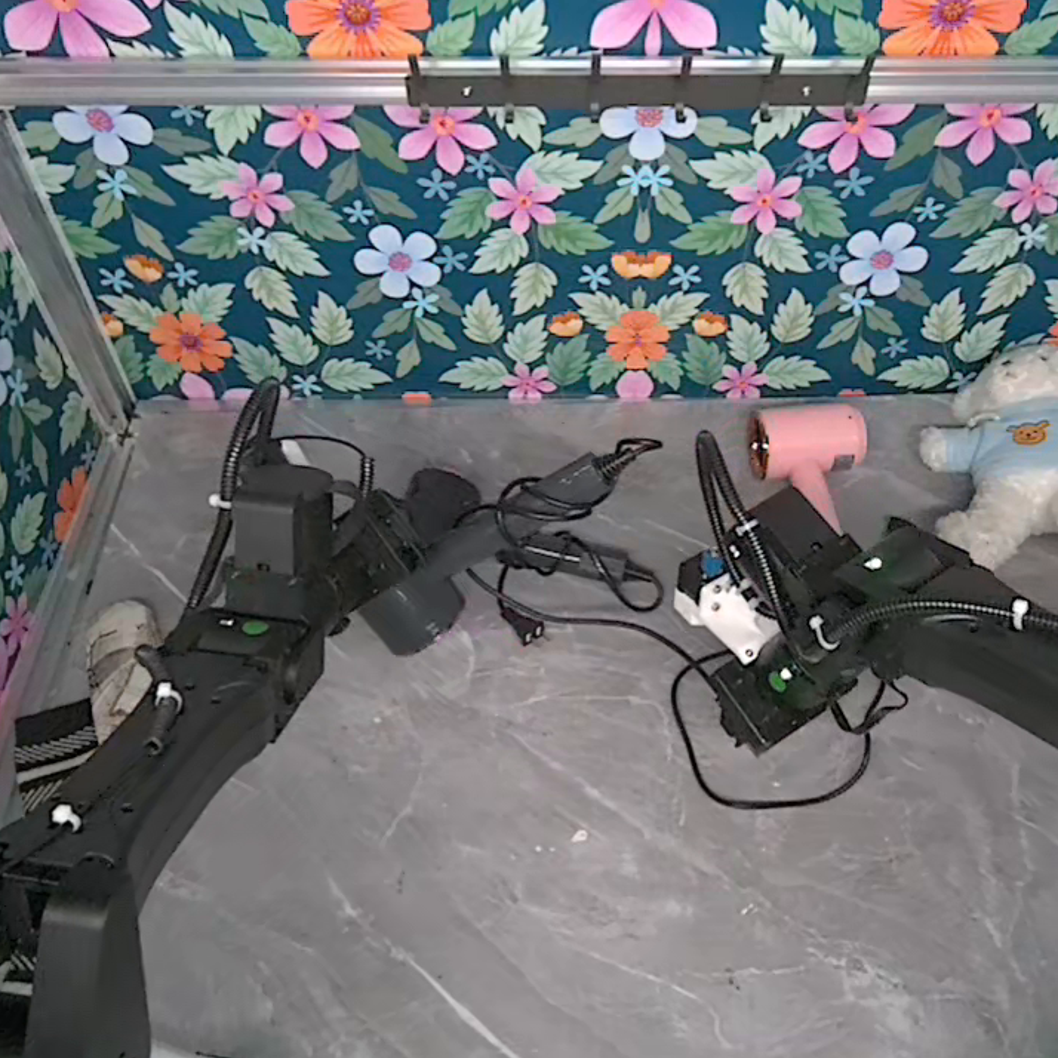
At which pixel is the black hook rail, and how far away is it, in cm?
(506, 91), 93.4 cm
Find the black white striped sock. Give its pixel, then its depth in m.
(45, 738), 0.962 m
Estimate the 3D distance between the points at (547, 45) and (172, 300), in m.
0.488
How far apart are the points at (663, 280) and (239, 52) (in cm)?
46.0
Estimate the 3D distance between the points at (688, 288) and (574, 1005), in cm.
69.9
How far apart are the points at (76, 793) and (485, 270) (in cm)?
73.9
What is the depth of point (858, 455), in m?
1.125
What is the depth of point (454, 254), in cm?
111.3
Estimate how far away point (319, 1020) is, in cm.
82.4
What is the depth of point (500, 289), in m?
1.141
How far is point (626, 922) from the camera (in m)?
0.873
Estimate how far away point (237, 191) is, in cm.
105.6
